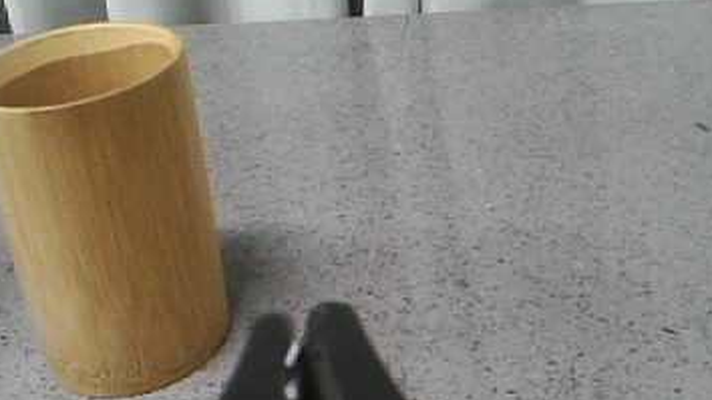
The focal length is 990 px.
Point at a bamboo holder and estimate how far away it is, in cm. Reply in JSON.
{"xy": [83, 111], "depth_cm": 33.4}
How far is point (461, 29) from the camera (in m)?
0.687
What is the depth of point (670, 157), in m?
0.505
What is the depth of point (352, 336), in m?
0.104
